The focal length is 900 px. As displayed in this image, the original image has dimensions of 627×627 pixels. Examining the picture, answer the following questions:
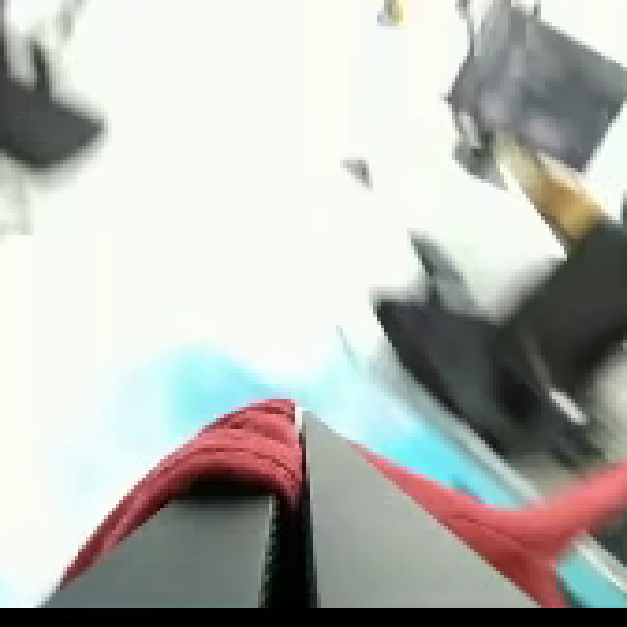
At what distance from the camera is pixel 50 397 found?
106.2 cm

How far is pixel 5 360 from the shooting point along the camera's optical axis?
1084 mm

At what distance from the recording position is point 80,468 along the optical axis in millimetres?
983

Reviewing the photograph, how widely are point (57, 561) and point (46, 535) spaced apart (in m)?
0.03

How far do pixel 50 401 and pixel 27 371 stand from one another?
0.06m

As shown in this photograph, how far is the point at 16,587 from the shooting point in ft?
2.69

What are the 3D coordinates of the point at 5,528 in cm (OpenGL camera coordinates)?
(-30.2, -21.1, -87.1)

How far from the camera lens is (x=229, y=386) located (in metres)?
1.24

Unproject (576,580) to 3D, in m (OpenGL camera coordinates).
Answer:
(0.355, -0.361, -1.221)

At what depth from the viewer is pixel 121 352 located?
3.928 feet

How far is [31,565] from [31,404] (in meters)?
0.24

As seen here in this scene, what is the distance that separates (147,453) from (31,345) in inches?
8.65

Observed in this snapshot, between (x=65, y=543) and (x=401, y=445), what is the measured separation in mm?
568

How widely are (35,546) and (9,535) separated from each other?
2.8cm

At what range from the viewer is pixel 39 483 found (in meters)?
0.94

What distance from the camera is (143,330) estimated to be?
126.5 centimetres

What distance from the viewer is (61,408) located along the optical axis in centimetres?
105.3

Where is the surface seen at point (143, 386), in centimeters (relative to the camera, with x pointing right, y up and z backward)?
(-22.0, -9.4, -115.6)
